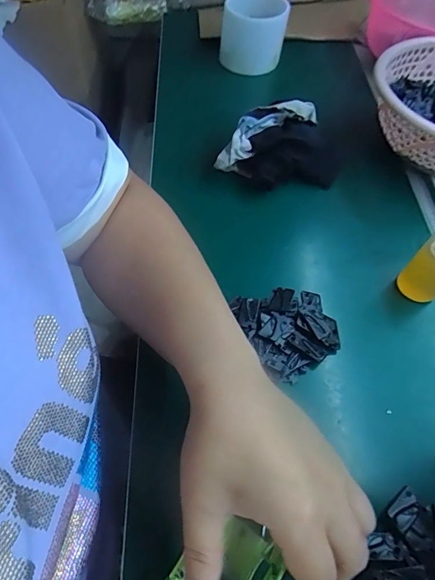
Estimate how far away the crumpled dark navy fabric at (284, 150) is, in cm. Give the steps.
Opposite edges: (214, 161), (339, 160)
Physical size ≈ 14.3 cm
Size in the image = sqrt((339 - 214)^2 + (161 - 160)^2) = 125 px
Focal length ≈ 400 px
Depth = focal length * physical size / size in the image = 400 * 14.3 / 125 = 45.8 cm
